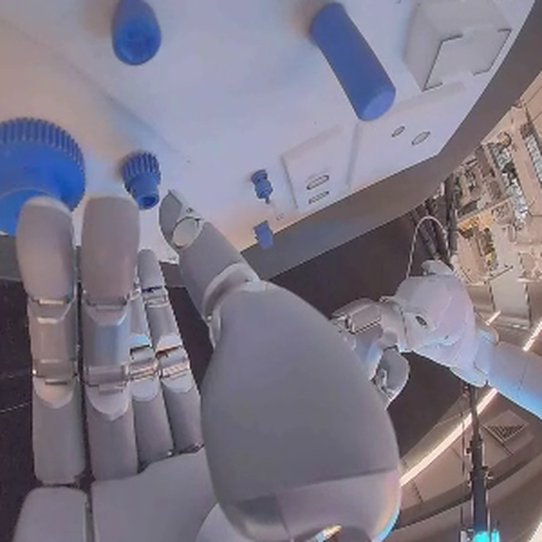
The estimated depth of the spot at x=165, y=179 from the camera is 14.7 cm.
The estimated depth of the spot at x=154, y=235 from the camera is 20.0 cm.
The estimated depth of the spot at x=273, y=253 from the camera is 49.2 cm.
